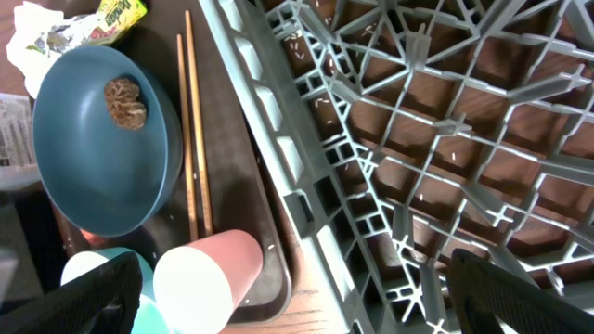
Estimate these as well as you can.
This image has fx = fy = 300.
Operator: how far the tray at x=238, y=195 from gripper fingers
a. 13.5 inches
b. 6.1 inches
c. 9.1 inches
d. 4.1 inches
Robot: c
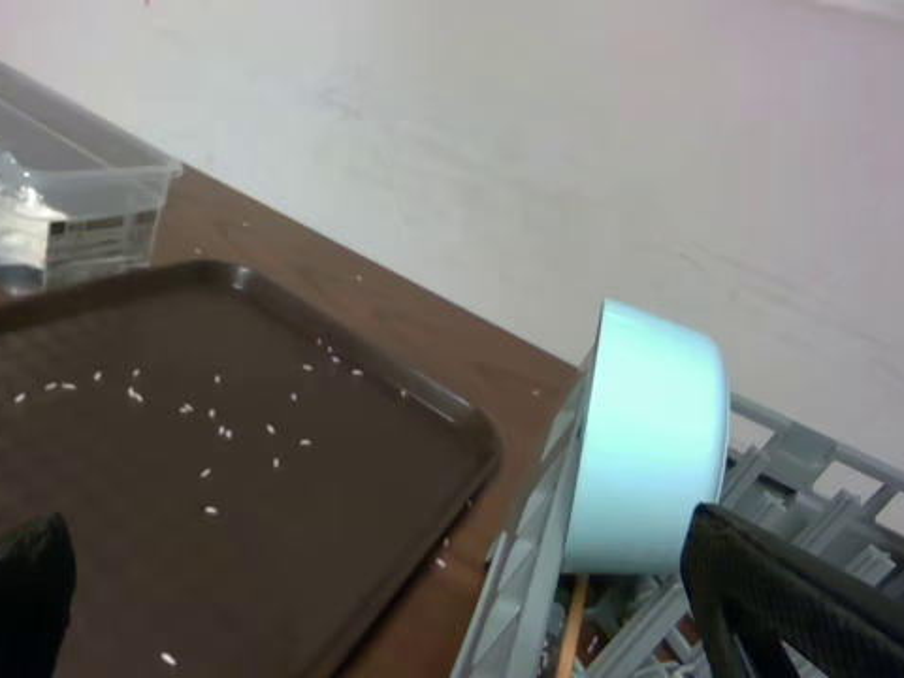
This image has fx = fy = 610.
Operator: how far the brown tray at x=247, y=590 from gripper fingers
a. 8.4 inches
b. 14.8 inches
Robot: a
